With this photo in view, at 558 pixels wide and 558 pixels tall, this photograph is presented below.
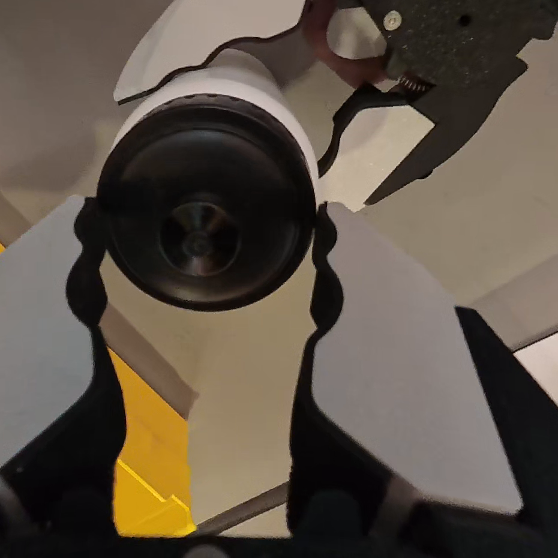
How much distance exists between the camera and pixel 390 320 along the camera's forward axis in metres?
0.091

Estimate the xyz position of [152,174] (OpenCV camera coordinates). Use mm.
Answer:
(-36, -30, 128)

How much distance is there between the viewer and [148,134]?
12.4 centimetres

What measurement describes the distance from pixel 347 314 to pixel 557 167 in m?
0.335

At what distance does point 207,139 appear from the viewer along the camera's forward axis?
0.125 m

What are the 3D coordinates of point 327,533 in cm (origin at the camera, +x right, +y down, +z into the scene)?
(0.5, 2.9, 6.0)

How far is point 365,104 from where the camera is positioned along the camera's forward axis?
0.184m

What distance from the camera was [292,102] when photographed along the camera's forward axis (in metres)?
0.321

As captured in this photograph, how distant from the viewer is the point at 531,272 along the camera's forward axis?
0.402m

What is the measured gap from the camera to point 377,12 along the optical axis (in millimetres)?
161

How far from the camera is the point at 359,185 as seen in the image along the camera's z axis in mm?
202

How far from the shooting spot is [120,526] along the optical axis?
410 mm

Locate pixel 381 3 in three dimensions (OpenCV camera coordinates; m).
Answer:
(0.033, -0.092, 0.160)
